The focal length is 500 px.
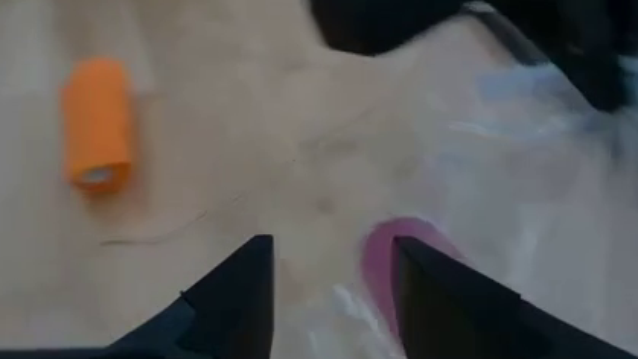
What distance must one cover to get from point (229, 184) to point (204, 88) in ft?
0.33

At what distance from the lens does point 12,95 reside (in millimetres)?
394

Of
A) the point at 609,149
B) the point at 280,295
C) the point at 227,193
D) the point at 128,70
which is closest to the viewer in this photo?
the point at 280,295

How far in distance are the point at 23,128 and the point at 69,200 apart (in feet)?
0.29

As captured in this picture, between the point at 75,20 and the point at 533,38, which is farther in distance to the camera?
the point at 75,20

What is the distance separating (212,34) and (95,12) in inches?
4.87

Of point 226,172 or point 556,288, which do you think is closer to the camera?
point 556,288

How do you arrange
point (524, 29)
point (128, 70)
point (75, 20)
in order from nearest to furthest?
1. point (524, 29)
2. point (128, 70)
3. point (75, 20)

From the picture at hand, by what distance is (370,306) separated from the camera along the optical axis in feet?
0.98

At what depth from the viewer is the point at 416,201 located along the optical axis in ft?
1.13

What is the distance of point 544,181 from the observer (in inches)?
14.15

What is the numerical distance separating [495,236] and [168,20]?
344 millimetres

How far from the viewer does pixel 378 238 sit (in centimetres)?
32.7

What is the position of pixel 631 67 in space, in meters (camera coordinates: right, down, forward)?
(0.124, -0.045, 0.203)

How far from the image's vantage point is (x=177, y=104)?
1.288 ft

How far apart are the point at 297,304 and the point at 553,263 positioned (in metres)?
0.16

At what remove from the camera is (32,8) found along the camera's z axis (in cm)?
46.4

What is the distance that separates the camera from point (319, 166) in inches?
14.15

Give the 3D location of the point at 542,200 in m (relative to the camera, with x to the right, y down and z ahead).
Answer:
(0.153, 0.014, 0.349)

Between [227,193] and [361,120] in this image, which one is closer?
[227,193]

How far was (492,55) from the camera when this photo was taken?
1.439 feet

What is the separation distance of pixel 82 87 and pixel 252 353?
1.064 feet

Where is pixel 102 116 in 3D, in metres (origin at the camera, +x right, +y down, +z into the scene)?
(-0.149, -0.043, 0.328)
